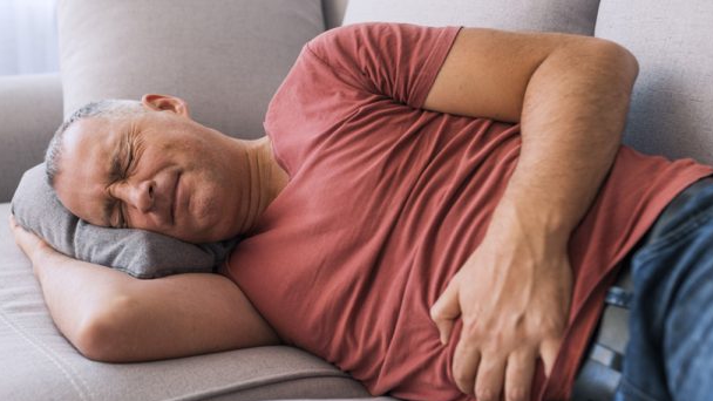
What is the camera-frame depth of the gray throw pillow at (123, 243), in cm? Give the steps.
Opposite edges: (16, 188), (218, 270)
True span parallel to the image plane: about 38.1 cm
Span in the image = sqrt((218 - 16)^2 + (270 - 188)^2) = 218 px
Focal length: about 820 px
Depth = focal length * true span / span in the image = 820 * 38.1 / 218 = 143.3 cm
